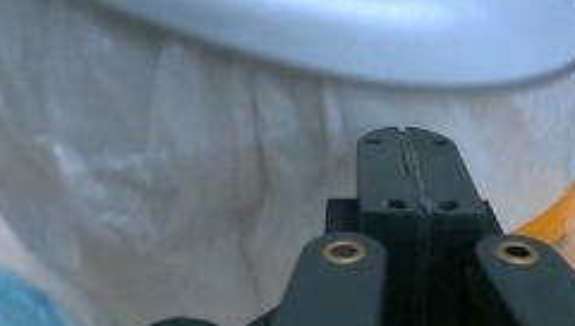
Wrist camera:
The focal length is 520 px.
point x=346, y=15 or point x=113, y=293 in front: Point x=346, y=15.
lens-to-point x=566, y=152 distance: 14 centimetres.
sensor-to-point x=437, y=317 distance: 9 centimetres.
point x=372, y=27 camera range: 10 centimetres.
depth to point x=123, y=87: 12 centimetres.
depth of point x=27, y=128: 13 centimetres.
